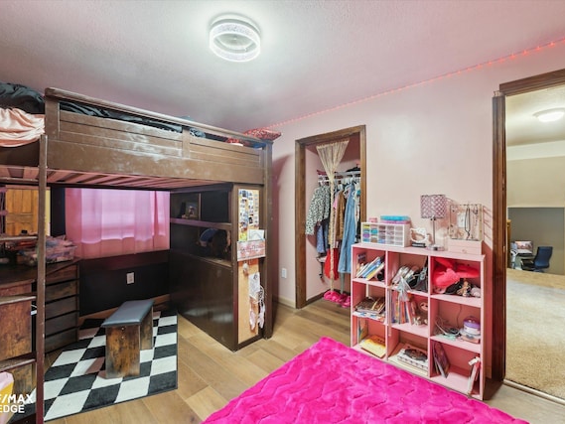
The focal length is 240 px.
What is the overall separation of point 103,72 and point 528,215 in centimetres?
785

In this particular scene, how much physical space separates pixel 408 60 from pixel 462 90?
573 millimetres

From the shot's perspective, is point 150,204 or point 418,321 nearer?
point 418,321

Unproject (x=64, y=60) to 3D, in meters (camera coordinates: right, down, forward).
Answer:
(-1.65, -1.14, 1.72)

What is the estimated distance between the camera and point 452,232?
213 cm

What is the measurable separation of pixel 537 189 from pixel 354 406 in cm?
573

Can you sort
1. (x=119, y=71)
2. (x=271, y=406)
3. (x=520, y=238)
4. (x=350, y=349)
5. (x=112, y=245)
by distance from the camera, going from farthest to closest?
(x=520, y=238) > (x=112, y=245) > (x=350, y=349) > (x=119, y=71) > (x=271, y=406)

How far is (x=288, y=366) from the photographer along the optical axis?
205 centimetres

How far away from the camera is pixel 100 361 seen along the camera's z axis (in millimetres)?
2009

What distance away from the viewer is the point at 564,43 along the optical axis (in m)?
1.74

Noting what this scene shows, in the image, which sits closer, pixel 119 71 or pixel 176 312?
pixel 119 71

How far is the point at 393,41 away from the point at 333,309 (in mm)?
2886

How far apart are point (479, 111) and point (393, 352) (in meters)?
2.17

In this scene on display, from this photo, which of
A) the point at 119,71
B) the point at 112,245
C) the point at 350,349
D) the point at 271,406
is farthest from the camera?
the point at 112,245

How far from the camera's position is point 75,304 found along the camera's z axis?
2.28m

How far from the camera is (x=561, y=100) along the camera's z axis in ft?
8.72

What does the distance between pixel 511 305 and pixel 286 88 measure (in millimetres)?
3951

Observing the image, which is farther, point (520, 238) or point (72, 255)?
point (520, 238)

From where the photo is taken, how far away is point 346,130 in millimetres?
2721

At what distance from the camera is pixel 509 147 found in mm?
4540

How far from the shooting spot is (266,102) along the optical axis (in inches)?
103

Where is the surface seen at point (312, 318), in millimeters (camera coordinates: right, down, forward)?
(348, 1295, 2970)

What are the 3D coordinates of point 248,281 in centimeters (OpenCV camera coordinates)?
(-35, 69, 237)
